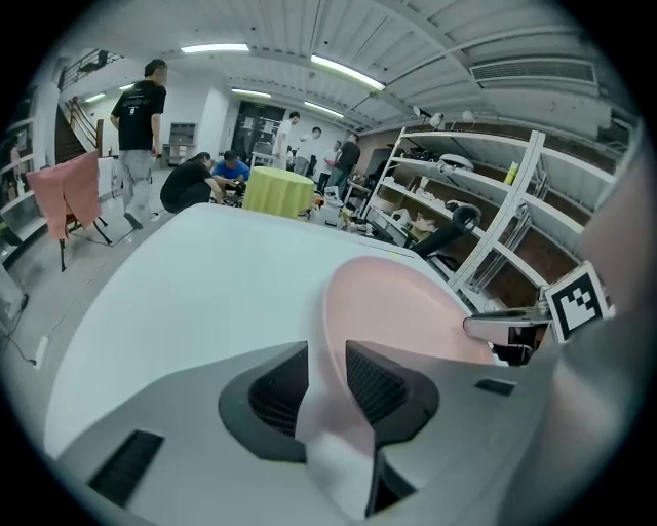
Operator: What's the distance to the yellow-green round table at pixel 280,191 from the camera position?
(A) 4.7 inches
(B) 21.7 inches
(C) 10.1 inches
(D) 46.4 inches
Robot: (D)
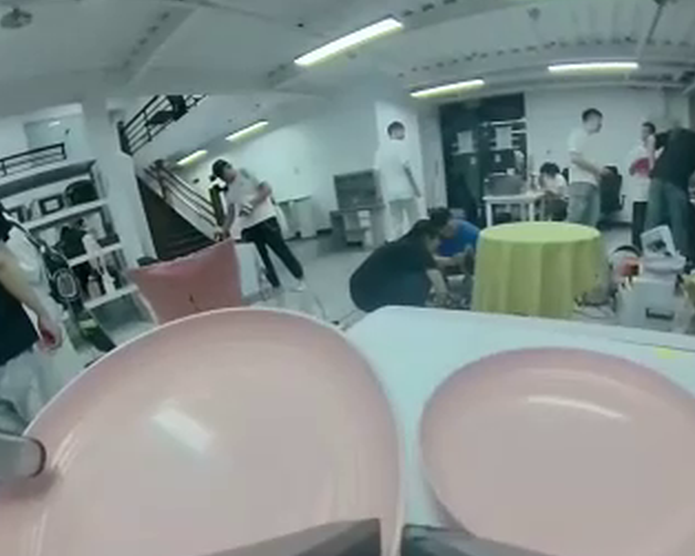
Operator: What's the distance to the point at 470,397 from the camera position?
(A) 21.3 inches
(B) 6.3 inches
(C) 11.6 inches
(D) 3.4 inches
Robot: (C)
